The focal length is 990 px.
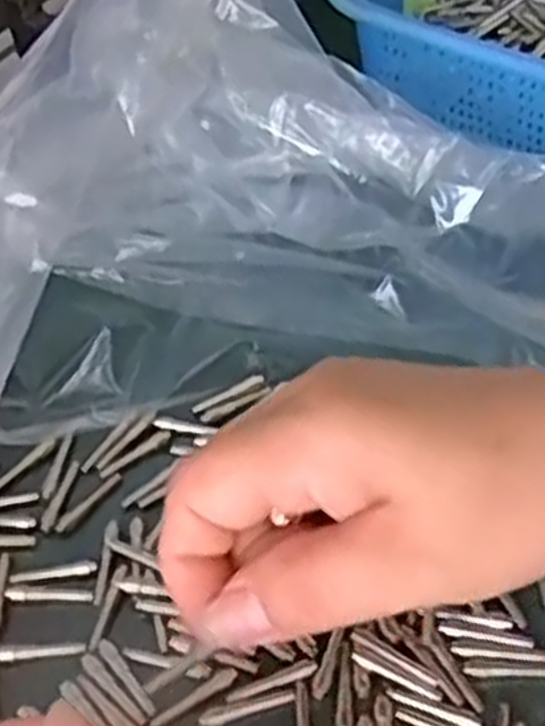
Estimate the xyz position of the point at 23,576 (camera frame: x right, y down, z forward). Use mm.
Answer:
(-83, 71, 339)

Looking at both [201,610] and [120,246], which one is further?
[120,246]

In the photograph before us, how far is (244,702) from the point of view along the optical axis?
12.10 inches

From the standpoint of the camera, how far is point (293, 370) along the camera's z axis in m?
0.379

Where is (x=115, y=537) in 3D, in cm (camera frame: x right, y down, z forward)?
(-5.3, 5.9, 34.3)

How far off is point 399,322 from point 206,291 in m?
0.076

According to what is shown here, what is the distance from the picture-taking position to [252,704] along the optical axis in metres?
0.307

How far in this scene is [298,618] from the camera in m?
0.251

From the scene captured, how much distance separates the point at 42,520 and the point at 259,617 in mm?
123

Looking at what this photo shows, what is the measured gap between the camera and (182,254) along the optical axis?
375 millimetres

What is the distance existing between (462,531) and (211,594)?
0.224 feet

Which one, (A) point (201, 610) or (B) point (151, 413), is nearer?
(A) point (201, 610)

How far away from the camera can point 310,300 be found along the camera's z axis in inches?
15.21

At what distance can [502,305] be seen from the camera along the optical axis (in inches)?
14.60

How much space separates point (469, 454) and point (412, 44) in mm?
233

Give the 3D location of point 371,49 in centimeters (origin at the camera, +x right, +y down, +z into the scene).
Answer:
(4.6, -14.4, 44.5)

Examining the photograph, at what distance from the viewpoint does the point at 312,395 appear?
0.247 meters

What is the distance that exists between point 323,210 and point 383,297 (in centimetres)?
5.0

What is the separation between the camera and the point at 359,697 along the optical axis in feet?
0.994

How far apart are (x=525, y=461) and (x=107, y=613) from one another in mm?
153

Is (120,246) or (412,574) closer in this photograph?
(412,574)
